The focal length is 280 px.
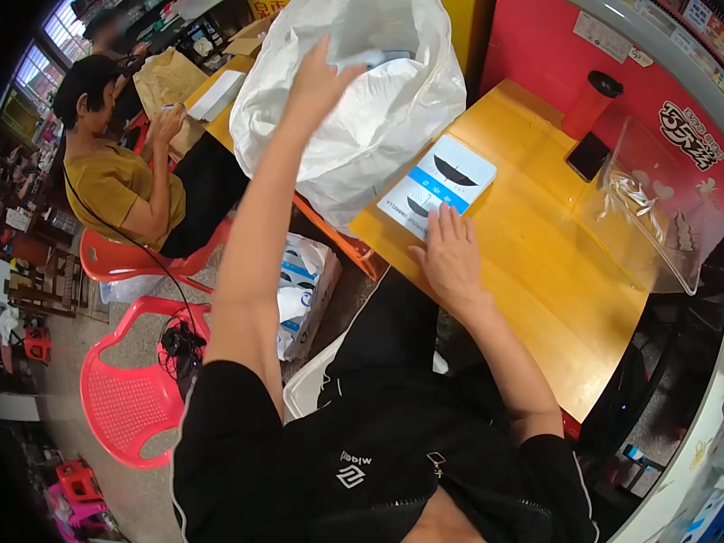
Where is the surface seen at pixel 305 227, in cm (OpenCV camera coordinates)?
(-23.5, -18.0, 113.5)

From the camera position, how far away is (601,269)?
0.394 metres

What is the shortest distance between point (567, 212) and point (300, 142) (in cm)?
50.2

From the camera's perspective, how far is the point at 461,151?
45.5 centimetres

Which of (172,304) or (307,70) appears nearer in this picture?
(307,70)

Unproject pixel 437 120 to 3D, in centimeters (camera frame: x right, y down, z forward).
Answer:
(14.5, -30.8, 49.0)

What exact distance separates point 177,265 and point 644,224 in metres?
1.407

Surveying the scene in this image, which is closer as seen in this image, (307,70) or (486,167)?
(307,70)

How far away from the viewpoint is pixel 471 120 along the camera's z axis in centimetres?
51.3

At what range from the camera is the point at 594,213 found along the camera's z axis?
0.416 metres

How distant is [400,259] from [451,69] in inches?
16.85

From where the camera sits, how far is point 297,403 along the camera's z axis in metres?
0.637

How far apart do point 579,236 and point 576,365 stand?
0.254m

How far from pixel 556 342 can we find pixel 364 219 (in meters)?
0.428

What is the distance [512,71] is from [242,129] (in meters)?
0.647

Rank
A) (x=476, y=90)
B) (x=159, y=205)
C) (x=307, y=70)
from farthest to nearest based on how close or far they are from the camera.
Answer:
(x=476, y=90), (x=159, y=205), (x=307, y=70)

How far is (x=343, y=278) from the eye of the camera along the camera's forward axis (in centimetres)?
105.8

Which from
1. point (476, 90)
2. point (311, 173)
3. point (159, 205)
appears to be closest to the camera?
point (311, 173)

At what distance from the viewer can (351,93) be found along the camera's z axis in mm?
358

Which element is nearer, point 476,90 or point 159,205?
point 159,205

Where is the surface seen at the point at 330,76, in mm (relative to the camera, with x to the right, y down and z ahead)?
(-42, -217, 256)

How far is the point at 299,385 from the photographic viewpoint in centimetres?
64.6

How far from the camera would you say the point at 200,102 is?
2.219 feet
